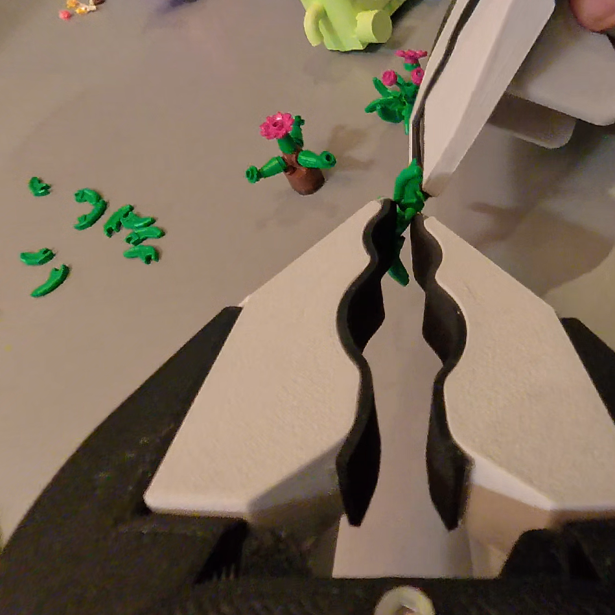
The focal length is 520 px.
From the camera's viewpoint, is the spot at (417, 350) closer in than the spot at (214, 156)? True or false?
True

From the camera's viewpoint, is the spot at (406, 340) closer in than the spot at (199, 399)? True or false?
False

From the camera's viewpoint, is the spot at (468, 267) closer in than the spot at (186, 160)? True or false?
True

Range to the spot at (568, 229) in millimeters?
185mm

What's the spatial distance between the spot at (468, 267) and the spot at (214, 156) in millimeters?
211mm

